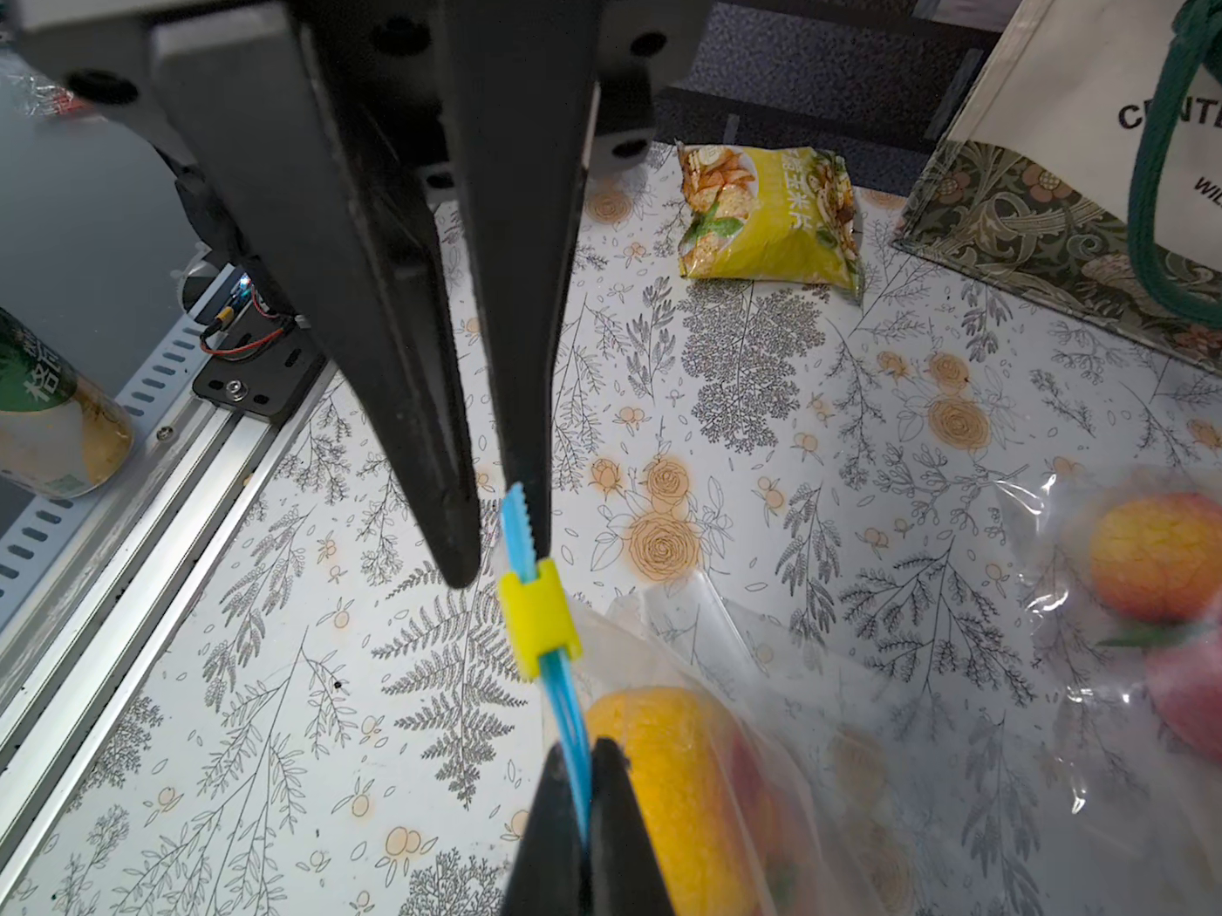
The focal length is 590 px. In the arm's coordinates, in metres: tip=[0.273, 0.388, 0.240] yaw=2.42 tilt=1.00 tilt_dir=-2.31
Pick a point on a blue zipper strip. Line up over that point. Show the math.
Blue zipper strip: pixel (570, 721)
Where the gripper would land: (563, 804)
Offset right in the image ≈ -0.001 m
Offset up in the image ≈ 0.006 m
Image right, in the arm's axes = (cos(yaw), sin(yaw)) = (cos(2.42), sin(2.42)) = (-0.751, 0.661)
Image up, in the arm's axes = (-sin(yaw), cos(yaw)) = (-0.661, -0.751)
Move = offset right × image right + offset up × image up = -0.001 × (-0.751, 0.661) + 0.006 × (-0.661, -0.751) = (-0.003, -0.005) m
Goal = tip + move = (0.273, 0.388) + (-0.003, -0.005) = (0.270, 0.383) m
Length of the move = √((-0.003)² + (-0.005)²) = 0.006 m
Lined up already (within 0.02 m)? 0.006 < 0.02, so yes
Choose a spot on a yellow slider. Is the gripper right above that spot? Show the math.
Yellow slider: pixel (539, 619)
Where the gripper would land: (563, 804)
Offset right in the image ≈ -0.006 m
Offset up in the image ≈ 0.019 m
Image right, in the arm's axes = (cos(yaw), sin(yaw)) = (cos(2.42), sin(2.42)) = (-0.751, 0.661)
Image up, in the arm's axes = (-sin(yaw), cos(yaw)) = (-0.661, -0.751)
Move = offset right × image right + offset up × image up = -0.006 × (-0.751, 0.661) + 0.019 × (-0.661, -0.751) = (-0.008, -0.018) m
Goal = tip + move = (0.273, 0.388) + (-0.008, -0.018) = (0.265, 0.370) m
Length of the move = √((-0.008)² + (-0.018)²) = 0.01970 m
Lined up (within 0.02 m)? 0.01970 < 0.02, so yes
